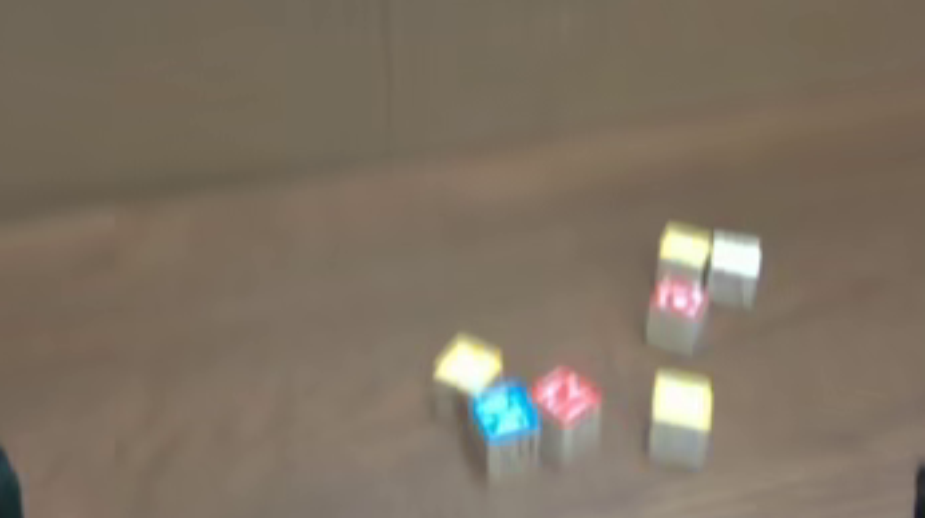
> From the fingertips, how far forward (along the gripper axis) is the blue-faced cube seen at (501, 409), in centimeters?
29.1 centimeters
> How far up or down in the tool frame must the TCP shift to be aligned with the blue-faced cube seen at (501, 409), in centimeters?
23.7 centimeters down
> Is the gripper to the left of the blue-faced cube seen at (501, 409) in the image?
Yes
